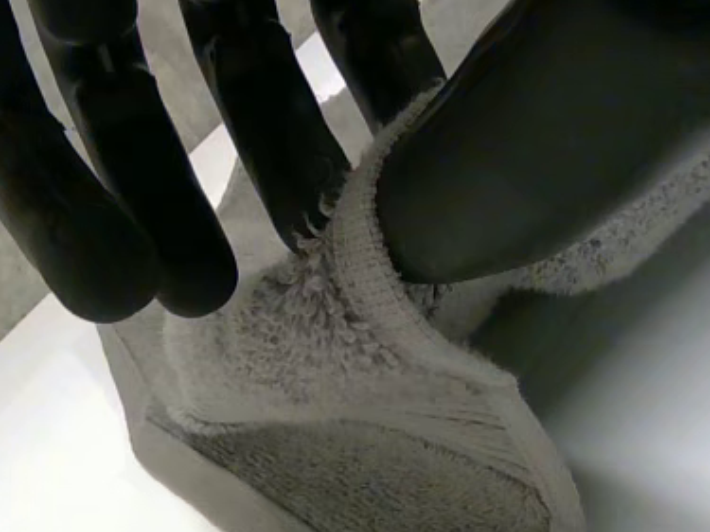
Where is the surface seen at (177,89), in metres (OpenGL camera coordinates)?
(-0.168, 0.166, -0.706)

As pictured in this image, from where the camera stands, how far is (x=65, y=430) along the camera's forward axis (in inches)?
15.68

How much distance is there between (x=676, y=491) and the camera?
0.528ft

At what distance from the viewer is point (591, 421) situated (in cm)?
18.7

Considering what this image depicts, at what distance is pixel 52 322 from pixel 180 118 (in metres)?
0.242

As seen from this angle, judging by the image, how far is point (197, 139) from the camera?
0.722 m

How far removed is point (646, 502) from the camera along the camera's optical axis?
16.3 centimetres

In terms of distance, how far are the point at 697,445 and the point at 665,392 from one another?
0.018 meters

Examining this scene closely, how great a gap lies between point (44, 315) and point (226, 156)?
0.205 metres

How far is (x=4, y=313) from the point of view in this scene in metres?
0.644

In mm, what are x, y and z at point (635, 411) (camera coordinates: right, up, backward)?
(68, -36, -183)

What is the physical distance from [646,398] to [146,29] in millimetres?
618

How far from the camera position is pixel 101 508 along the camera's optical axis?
31.0cm

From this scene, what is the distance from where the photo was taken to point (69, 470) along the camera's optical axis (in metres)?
0.360

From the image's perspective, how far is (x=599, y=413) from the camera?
0.617 feet

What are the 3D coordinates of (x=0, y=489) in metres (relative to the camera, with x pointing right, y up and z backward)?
(-0.197, -0.124, -0.394)

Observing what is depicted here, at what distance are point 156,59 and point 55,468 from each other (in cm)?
43.8

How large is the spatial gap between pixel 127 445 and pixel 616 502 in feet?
0.793
